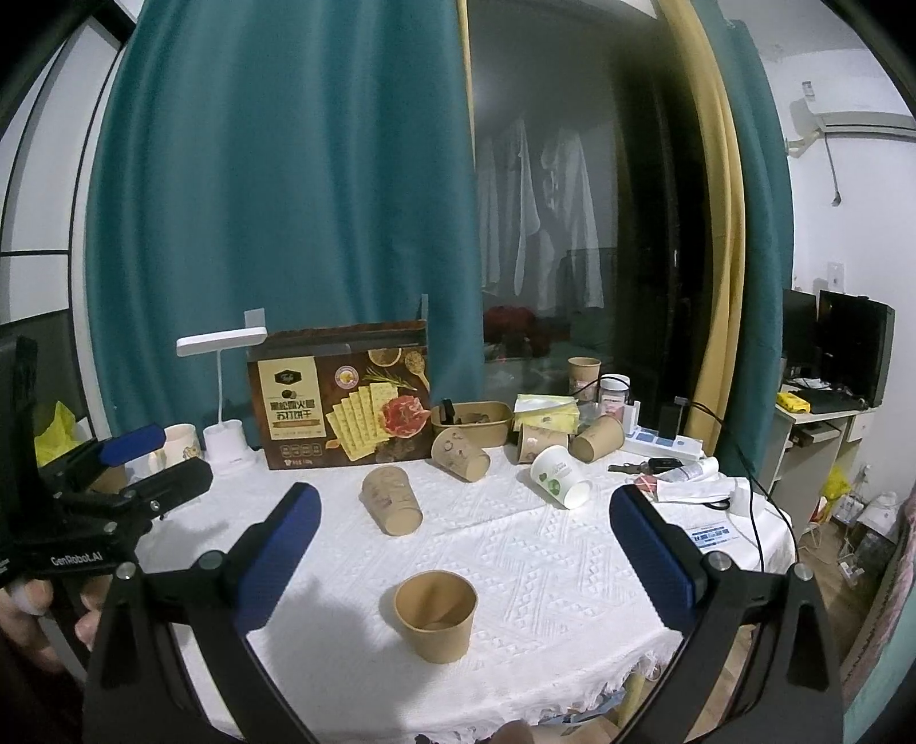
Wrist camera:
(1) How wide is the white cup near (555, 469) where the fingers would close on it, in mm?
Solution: 59 mm
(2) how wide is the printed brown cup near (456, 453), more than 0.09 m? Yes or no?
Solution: no
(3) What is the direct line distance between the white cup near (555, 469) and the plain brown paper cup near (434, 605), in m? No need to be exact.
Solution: 0.28 m
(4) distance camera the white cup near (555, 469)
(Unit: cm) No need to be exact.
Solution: 50 cm
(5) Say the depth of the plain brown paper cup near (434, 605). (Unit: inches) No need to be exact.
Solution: 12 in
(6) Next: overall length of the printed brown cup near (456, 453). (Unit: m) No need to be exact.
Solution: 0.10 m
